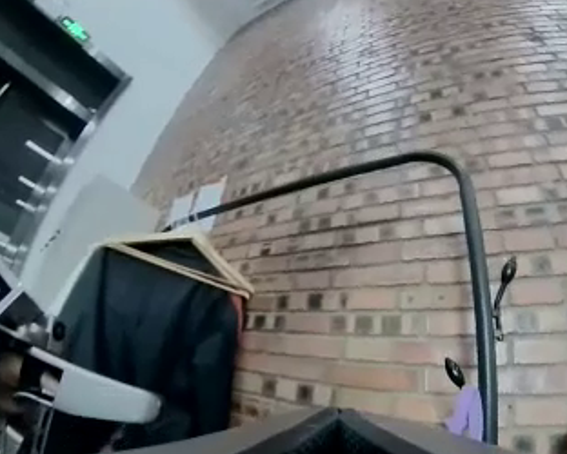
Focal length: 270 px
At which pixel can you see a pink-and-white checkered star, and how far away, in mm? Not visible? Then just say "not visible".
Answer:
not visible
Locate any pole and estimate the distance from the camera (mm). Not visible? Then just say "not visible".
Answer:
(477, 280), 315 mm
